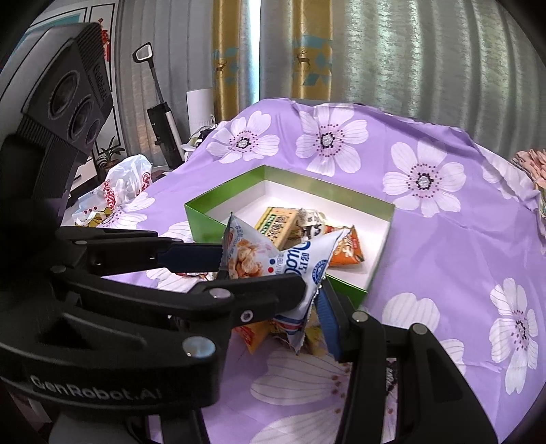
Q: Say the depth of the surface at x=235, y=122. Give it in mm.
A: 699 millimeters
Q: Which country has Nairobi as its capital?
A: Kenya
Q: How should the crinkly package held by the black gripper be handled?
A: Grip it gently so that the thin wrapping doesn't tear or its contents get crushed.
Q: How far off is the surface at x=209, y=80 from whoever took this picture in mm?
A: 1097 millimeters
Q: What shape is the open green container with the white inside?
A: Rectangular box
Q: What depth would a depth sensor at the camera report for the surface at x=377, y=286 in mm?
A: 254 millimeters
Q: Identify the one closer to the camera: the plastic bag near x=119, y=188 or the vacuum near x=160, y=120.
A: The plastic bag
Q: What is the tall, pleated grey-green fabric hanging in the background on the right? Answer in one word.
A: Curtain
